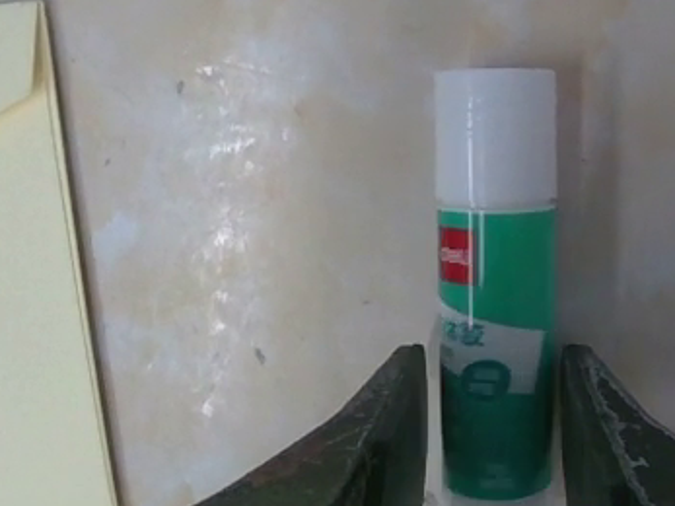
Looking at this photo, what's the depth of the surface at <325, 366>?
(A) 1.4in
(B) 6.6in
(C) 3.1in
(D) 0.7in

B

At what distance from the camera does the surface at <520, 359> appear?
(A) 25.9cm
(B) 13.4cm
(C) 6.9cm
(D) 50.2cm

B

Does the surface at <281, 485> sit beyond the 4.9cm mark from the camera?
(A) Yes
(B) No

A

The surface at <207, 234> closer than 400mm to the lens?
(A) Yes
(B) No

A

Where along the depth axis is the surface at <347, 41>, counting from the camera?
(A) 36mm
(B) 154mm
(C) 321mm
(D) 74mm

B

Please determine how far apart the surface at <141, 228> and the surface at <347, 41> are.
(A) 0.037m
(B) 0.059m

B

